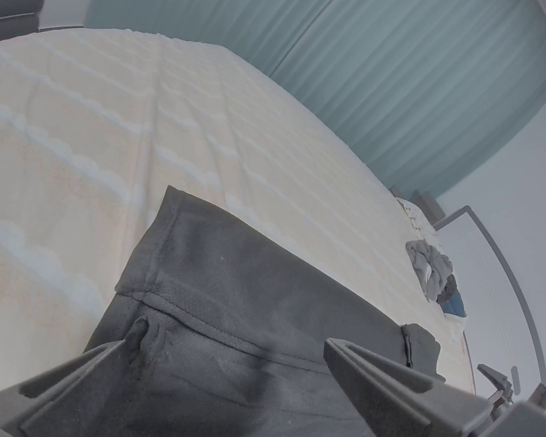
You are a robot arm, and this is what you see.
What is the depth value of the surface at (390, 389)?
5.0 centimeters

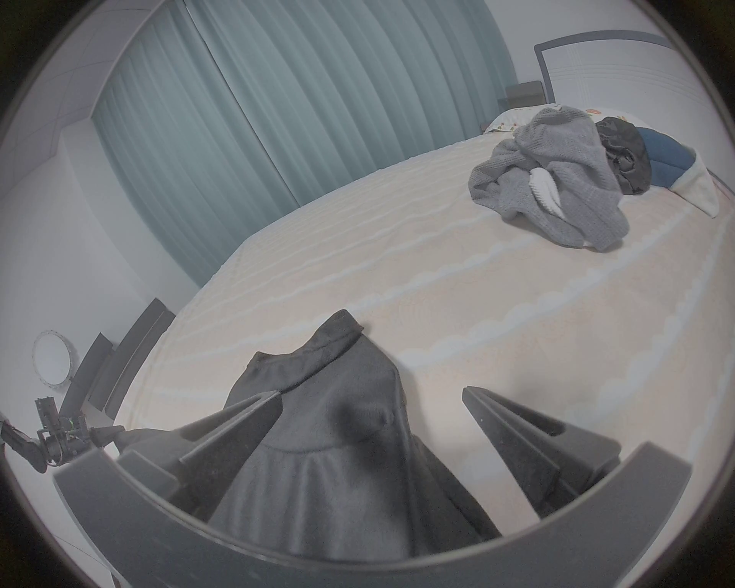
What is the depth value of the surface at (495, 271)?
15.8 centimeters

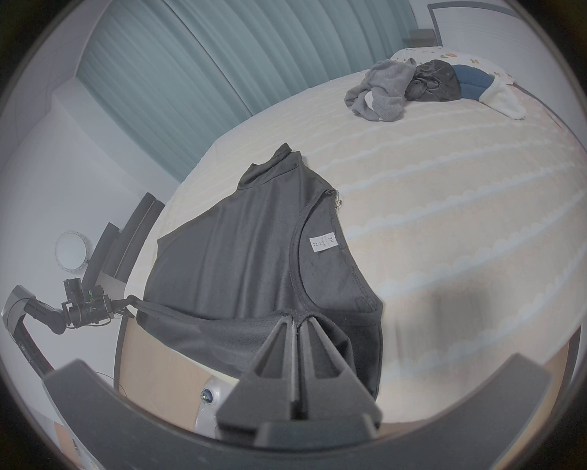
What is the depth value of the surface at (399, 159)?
21.3 centimeters

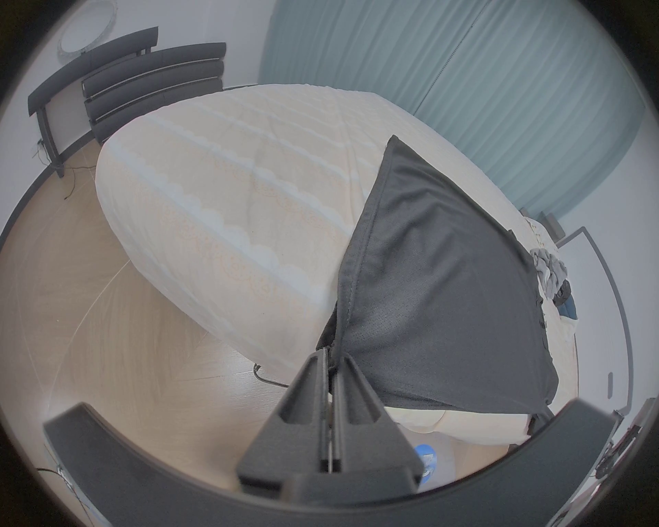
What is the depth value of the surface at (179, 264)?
12.3 centimeters

